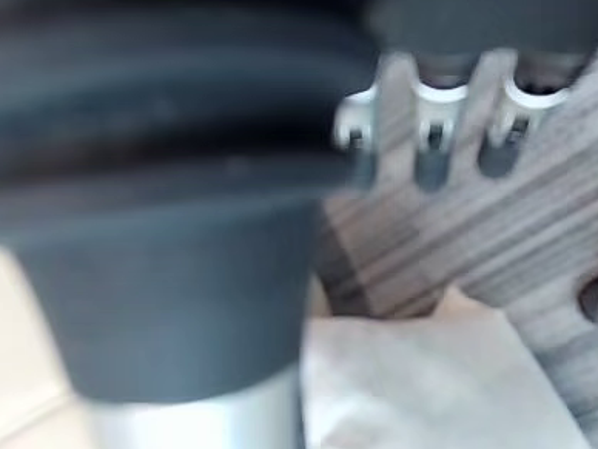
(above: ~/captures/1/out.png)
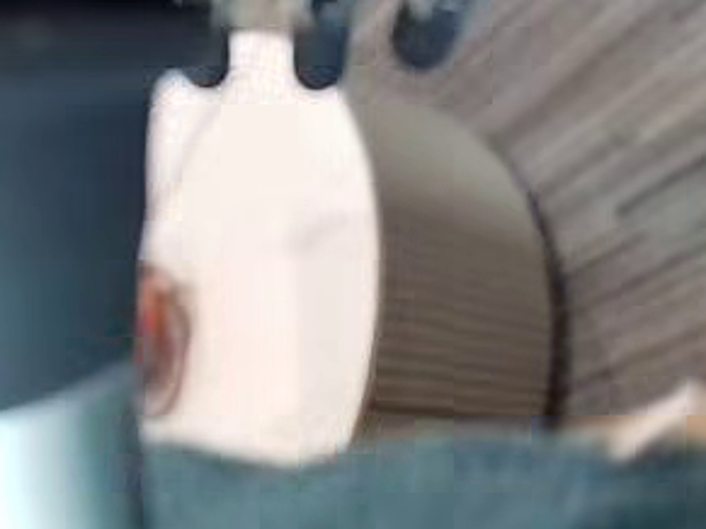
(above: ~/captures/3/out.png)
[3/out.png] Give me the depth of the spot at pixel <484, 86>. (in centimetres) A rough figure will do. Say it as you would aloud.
Eighty-seven centimetres
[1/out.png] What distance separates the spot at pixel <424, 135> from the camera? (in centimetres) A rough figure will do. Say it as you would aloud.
Fifteen centimetres
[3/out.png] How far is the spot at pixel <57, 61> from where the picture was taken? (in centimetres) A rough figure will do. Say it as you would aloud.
Four centimetres
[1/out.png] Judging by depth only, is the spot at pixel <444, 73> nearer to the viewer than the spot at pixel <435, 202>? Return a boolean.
True
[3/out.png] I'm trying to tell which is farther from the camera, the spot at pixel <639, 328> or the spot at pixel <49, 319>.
The spot at pixel <639, 328>
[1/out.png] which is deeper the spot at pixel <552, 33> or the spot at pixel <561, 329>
The spot at pixel <561, 329>
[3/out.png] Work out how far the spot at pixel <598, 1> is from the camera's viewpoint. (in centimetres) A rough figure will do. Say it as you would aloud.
Seventy-eight centimetres
